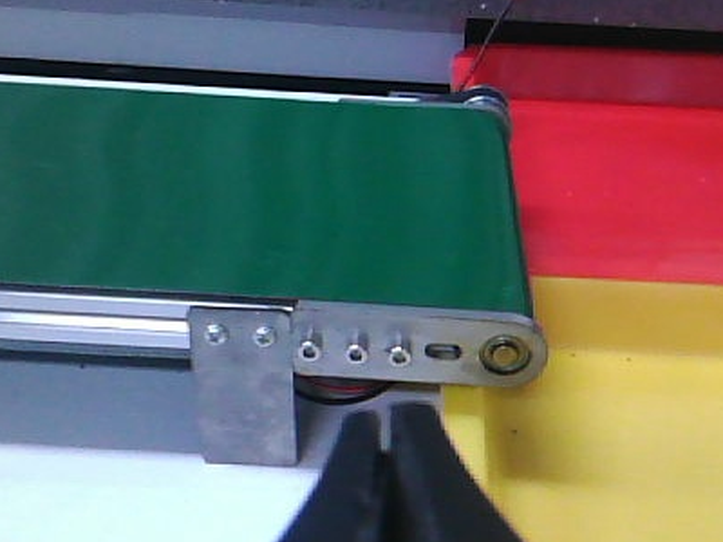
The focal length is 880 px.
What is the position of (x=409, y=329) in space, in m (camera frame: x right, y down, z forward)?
(0.015, 0.019, 0.282)

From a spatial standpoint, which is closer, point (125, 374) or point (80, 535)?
point (80, 535)

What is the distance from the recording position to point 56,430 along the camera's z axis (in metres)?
0.342

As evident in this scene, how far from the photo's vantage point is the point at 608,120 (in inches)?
21.20

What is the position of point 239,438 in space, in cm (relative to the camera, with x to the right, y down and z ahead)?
(-4.3, 5.9, 31.8)

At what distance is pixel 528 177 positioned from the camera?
484mm

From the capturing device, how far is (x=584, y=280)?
357 mm

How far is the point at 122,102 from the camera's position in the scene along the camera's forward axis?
403 millimetres

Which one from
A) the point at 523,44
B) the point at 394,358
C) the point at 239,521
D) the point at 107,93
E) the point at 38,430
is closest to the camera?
the point at 394,358

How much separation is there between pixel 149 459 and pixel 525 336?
14.7cm

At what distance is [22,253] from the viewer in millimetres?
310

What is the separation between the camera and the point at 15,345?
0.311 metres

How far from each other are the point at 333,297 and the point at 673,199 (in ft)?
0.826

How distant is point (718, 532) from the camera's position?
29.4 cm

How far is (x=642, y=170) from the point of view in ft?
1.606

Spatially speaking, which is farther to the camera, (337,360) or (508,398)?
(508,398)

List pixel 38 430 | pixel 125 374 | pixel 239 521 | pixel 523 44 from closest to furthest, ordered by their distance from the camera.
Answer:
pixel 239 521 < pixel 38 430 < pixel 125 374 < pixel 523 44

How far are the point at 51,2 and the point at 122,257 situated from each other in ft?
1.101

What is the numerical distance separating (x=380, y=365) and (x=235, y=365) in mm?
49

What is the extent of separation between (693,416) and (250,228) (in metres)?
0.181

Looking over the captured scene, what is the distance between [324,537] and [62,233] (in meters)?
0.260

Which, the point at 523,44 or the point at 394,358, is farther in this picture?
the point at 523,44

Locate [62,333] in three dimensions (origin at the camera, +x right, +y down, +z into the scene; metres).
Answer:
(-0.100, 0.021, 0.301)
